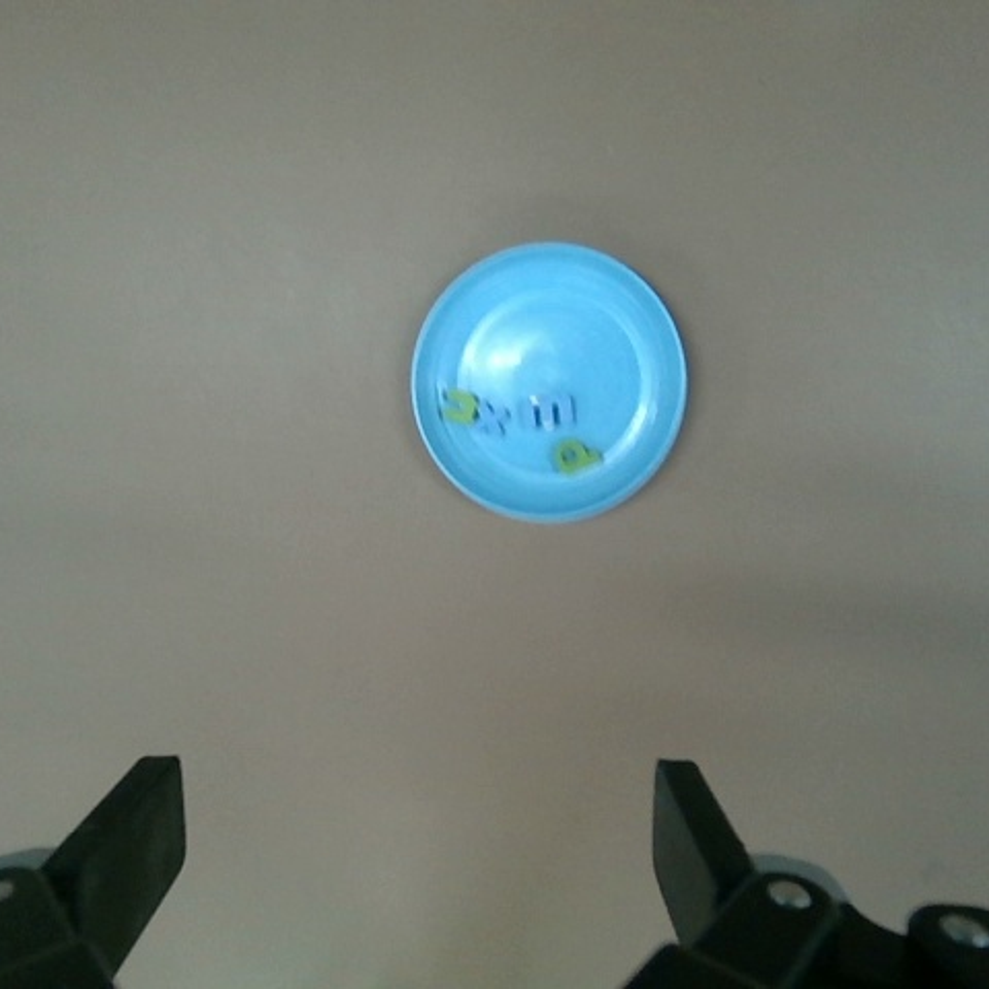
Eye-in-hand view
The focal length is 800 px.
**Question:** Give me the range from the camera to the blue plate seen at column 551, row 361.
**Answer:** 60.2cm

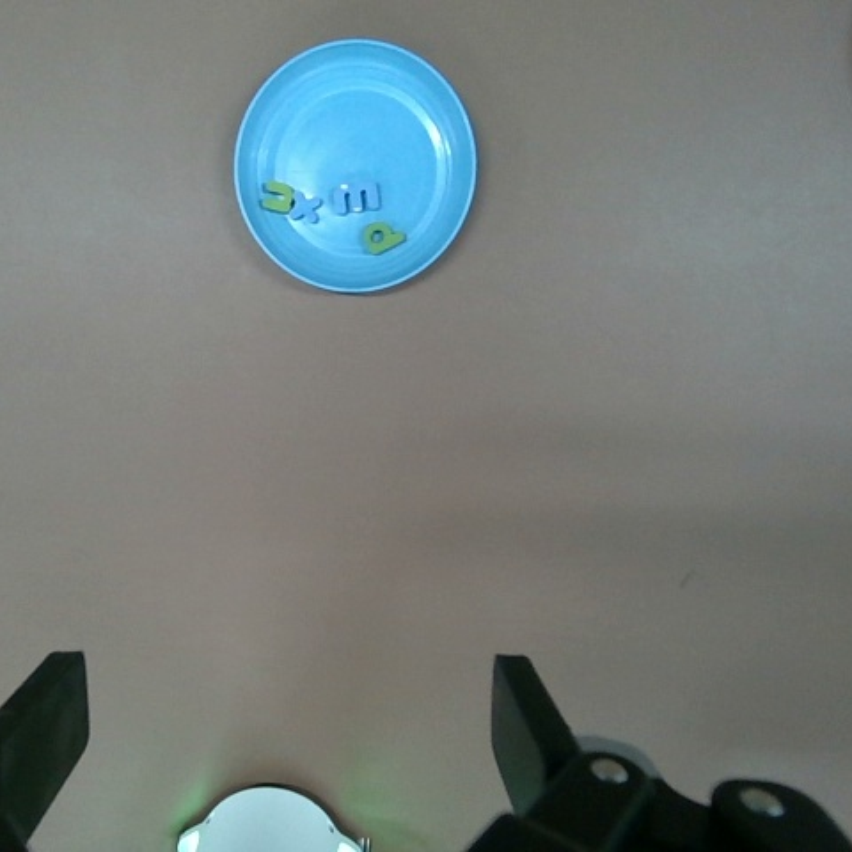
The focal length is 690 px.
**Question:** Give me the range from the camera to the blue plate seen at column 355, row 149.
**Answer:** 58.3cm

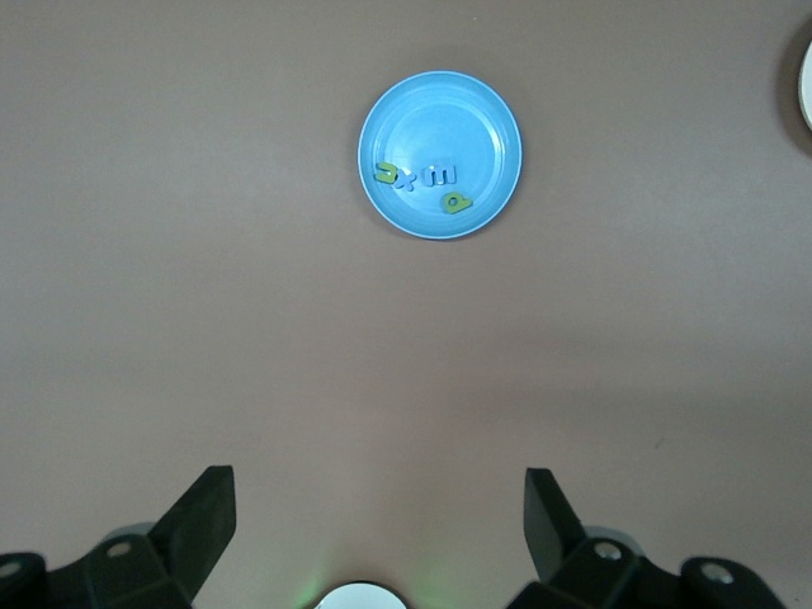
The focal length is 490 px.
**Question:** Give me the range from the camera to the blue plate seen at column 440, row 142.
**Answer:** 61.8cm

